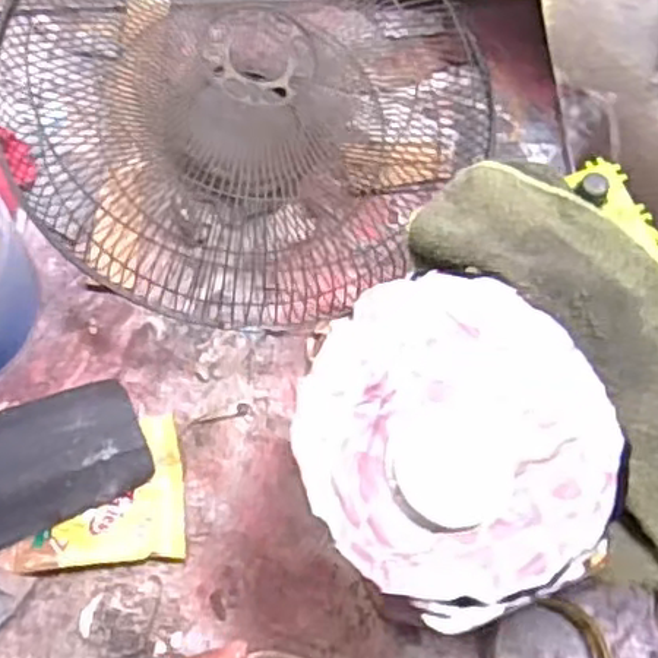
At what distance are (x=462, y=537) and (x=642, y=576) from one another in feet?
0.376

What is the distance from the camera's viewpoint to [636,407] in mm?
480

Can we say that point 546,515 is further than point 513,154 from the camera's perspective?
No

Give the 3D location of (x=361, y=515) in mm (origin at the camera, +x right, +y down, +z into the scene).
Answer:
(15, 90, 430)

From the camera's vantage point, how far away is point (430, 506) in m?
0.426

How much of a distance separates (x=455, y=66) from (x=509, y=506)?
19.08 inches

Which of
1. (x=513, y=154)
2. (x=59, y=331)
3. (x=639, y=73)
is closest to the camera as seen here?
(x=59, y=331)

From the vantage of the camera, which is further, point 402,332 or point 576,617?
point 576,617

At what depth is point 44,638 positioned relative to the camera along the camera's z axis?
63.6cm

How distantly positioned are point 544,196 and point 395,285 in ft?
0.455

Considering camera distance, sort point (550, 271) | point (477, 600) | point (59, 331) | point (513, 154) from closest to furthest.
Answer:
point (477, 600) → point (550, 271) → point (59, 331) → point (513, 154)

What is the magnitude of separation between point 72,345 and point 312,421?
0.325m

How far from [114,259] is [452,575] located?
395 millimetres

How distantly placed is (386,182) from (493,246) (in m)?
0.255

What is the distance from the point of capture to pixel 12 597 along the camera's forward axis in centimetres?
61.6

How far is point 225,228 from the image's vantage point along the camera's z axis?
0.727m

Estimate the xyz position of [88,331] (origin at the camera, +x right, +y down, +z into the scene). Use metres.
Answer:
(-0.202, 0.001, 0.700)

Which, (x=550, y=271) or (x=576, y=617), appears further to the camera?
(x=576, y=617)

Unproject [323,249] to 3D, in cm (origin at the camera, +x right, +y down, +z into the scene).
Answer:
(-0.5, -7.0, 73.2)

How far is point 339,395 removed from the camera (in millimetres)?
445

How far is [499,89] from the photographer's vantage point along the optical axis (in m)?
0.798

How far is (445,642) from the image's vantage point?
2.159 ft

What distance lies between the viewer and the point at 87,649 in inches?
25.06
